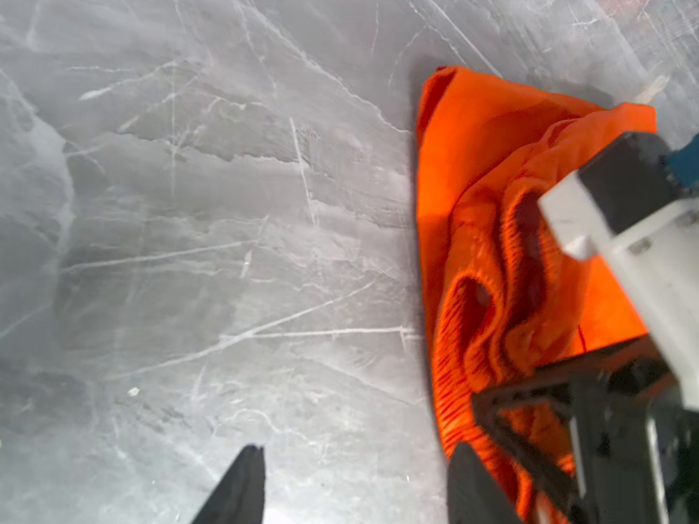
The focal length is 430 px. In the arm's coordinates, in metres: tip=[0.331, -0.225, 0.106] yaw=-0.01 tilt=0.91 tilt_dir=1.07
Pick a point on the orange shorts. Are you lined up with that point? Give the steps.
Orange shorts: pixel (488, 208)
Going straight down, the gripper lands at: (232, 427)
Gap right in the image ≈ 0.121 m
Gap up in the image ≈ 0.099 m
Image right, in the arm's axes = (cos(yaw), sin(yaw)) = (cos(-0.01), sin(-0.01)) = (1.000, -0.010)
Image up, in the arm's axes = (-sin(yaw), cos(yaw)) = (0.010, 1.000)
Move = gap right × image right + gap up × image up = 0.121 × (1.000, -0.010) + 0.099 × (0.010, 1.000) = (0.122, 0.098) m
Goal = tip + move = (0.331, -0.225) + (0.122, 0.098) = (0.453, -0.127) m
Length of the move = √(0.122² + 0.098²) = 0.156 m
Lined up (within 0.02 m)? 0.156 ≥ 0.02, so no
